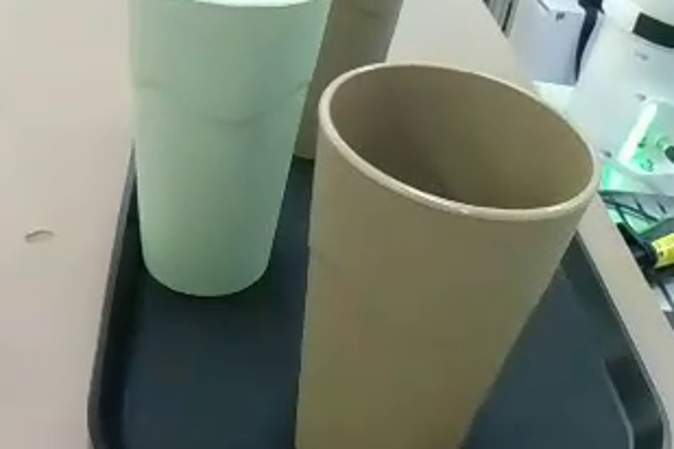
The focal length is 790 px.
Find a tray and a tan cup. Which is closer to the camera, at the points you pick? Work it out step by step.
Tray: pixel (193, 395), depth ≈ 33.4 cm
Tan cup: pixel (402, 282), depth ≈ 21.6 cm
Compare the depths: 21.6 < 33.4
Closer to the camera: tan cup
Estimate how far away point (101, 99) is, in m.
0.50
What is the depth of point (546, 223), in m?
0.20
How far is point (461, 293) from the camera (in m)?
0.22
